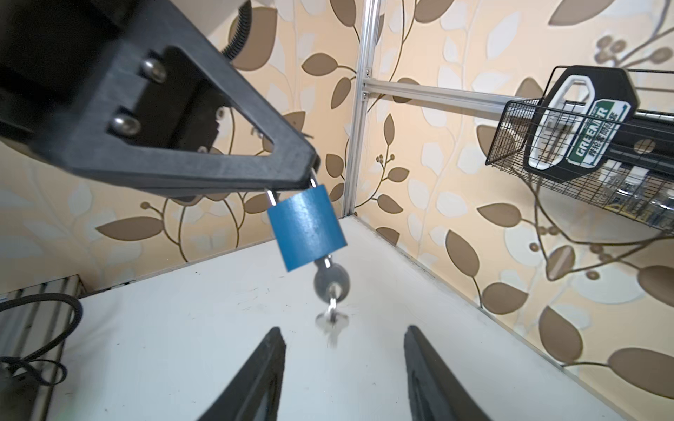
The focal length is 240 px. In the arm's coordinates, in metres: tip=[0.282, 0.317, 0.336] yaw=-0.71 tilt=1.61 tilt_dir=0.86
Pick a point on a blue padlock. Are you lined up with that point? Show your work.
Blue padlock: pixel (308, 227)
Where the gripper would land if lowered vertically: (342, 339)
Gap right in the image ≈ -0.018 m
Gap up in the image ≈ 0.011 m
Image right, in the arm's axes = (cos(yaw), sin(yaw)) = (cos(-0.71), sin(-0.71)) = (0.758, -0.652)
Image up, in the arm's axes = (-sin(yaw), cos(yaw)) = (0.652, 0.758)
Move = gap right × image right + gap up × image up = -0.018 × (0.758, -0.652) + 0.011 × (0.652, 0.758) = (-0.006, 0.020) m
Target = tip + move = (0.282, 0.317) + (-0.006, 0.020) = (0.276, 0.337) m
Length of the move = √((-0.006)² + 0.020²) = 0.021 m
Lined up (within 0.02 m)? 0.021 ≥ 0.02, so no
